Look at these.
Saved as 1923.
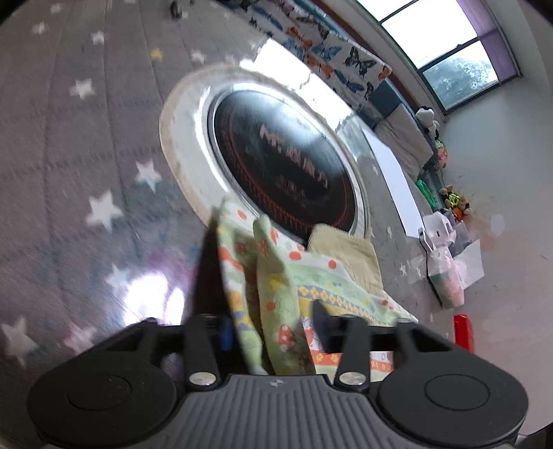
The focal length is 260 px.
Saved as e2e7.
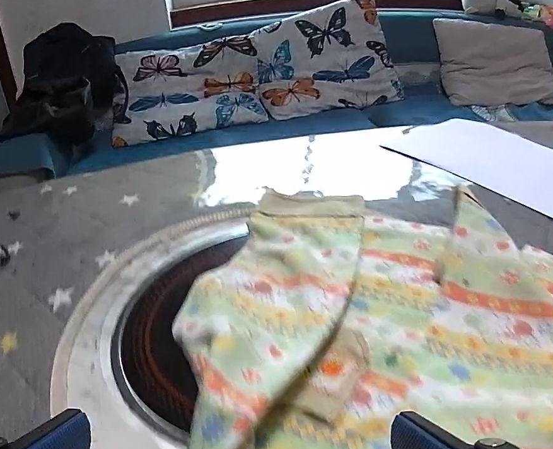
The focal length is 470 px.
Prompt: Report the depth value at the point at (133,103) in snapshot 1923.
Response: 17.1 centimetres.

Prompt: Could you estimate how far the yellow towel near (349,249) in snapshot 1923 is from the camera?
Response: 28.3 centimetres.

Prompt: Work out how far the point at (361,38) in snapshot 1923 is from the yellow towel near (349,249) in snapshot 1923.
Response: 241.1 centimetres.

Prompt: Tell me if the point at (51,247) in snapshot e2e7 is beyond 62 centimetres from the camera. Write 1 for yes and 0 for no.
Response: 0

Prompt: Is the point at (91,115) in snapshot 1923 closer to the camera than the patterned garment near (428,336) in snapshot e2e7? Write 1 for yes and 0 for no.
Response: 1

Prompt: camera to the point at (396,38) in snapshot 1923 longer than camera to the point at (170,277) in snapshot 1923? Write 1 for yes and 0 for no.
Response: 1

